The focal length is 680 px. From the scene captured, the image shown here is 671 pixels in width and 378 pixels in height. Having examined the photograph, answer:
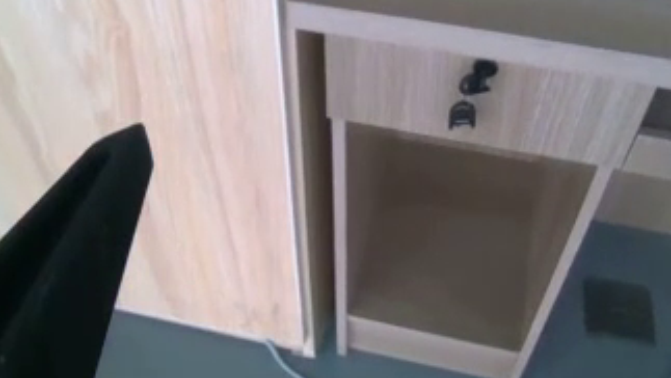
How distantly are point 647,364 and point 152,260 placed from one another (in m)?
0.74

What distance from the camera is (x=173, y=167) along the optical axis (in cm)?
73.2

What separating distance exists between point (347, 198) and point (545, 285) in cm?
27.2

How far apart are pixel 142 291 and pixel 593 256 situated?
0.72 m

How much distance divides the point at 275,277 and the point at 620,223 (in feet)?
2.15

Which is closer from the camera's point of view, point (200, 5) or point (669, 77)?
point (669, 77)

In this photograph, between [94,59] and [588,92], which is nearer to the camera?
[588,92]

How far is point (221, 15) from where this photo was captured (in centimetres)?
57.0

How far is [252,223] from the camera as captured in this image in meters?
0.78

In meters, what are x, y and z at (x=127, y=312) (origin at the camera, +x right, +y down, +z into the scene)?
(-0.305, 0.182, 1.018)

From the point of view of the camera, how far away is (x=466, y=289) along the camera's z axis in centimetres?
99.8

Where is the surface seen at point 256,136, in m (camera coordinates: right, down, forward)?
(-0.077, -0.051, 0.671)

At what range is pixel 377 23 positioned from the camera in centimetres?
54.2

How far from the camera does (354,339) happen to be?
1.02 meters

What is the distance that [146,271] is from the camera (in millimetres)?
912

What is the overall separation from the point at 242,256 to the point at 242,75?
288 millimetres

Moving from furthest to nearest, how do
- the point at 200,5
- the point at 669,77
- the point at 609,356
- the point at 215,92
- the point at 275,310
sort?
1. the point at 609,356
2. the point at 275,310
3. the point at 215,92
4. the point at 200,5
5. the point at 669,77

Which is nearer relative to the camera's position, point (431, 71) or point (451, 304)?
point (431, 71)

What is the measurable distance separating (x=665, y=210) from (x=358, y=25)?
0.81m

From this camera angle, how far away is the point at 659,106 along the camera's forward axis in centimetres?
58.4

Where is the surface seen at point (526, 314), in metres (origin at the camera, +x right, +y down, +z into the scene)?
(0.265, 0.174, 0.947)

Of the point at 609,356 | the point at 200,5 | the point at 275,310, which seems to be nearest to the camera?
the point at 200,5

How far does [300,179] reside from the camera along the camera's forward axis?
71.5 centimetres
